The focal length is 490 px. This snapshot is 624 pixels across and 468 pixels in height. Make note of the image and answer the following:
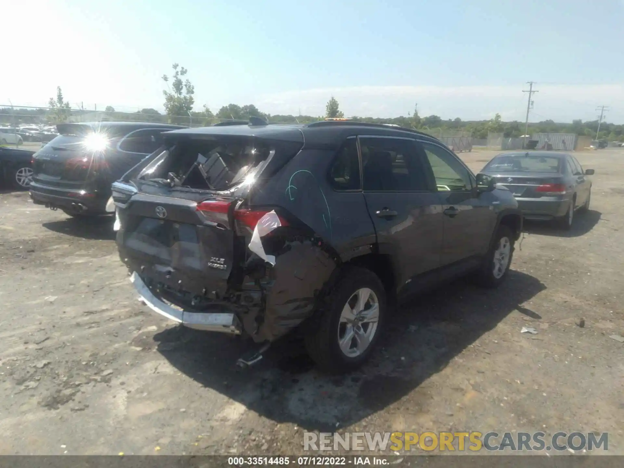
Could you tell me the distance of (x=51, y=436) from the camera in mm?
3102

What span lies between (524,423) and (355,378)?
125cm

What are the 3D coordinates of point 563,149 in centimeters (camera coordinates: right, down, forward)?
(3156, -1066, 6153)

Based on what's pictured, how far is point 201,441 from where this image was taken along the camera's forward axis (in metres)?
3.11

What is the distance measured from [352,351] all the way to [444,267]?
5.30 feet

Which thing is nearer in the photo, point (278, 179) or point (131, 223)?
point (278, 179)

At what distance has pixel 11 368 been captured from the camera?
3.86 metres

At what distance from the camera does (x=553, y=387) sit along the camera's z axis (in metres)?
3.88

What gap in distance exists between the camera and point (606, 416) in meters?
3.52

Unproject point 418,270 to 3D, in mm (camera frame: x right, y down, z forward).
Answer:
(1000, 343, 4598)

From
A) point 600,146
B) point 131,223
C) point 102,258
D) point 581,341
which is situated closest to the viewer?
point 131,223

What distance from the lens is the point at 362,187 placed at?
3.99m

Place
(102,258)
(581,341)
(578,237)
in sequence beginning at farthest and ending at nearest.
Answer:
(578,237)
(102,258)
(581,341)

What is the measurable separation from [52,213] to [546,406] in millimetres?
9237

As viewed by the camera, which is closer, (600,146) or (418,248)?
(418,248)

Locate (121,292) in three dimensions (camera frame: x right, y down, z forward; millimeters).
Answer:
(-2143, 657, 5527)

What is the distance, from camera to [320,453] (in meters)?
3.05

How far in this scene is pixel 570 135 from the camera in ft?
212

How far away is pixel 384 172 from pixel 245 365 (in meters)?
2.02

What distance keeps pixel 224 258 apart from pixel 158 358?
1378 mm

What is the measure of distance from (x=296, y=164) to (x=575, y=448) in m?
2.65

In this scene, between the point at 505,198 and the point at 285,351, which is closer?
the point at 285,351

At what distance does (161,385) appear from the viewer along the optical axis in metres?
3.71
